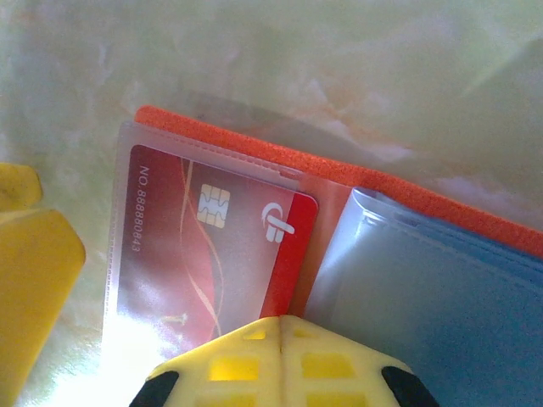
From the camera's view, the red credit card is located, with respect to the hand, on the left.
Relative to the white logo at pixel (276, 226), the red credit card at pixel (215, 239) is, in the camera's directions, 0.6 inches to the left, 0.1 inches down and 0.2 inches forward.
